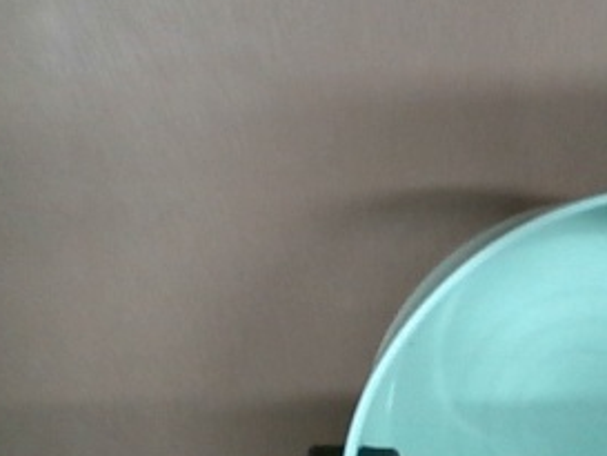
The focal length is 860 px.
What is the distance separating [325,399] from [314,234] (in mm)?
39

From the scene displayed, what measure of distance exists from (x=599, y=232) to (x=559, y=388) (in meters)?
0.037

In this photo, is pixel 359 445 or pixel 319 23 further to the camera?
pixel 319 23

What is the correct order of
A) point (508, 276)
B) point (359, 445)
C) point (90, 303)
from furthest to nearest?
point (90, 303), point (508, 276), point (359, 445)

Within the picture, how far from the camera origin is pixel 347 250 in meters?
0.196

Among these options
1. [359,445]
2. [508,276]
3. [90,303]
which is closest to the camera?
[359,445]

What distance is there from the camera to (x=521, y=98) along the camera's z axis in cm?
18.5

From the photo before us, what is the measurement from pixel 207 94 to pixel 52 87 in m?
0.035

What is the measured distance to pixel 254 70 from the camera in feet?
0.626

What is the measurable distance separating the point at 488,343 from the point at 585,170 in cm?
4.4

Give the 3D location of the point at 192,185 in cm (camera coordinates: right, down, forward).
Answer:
(-2.4, -1.0, 19.7)

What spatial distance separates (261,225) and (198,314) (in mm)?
26

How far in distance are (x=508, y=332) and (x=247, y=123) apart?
7.4cm

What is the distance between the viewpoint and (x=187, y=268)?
7.92 inches

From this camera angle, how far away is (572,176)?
187mm

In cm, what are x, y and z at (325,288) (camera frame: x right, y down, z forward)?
(0.5, 1.4, 19.8)

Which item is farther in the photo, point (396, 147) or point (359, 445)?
point (396, 147)

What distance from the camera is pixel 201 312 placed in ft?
0.666

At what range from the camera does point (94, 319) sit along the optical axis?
0.206 m

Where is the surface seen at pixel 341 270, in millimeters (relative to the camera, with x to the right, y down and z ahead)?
(9, 10, 197)

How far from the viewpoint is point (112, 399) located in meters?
0.210

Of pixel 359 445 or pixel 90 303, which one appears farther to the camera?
pixel 90 303

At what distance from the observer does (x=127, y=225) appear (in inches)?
7.91
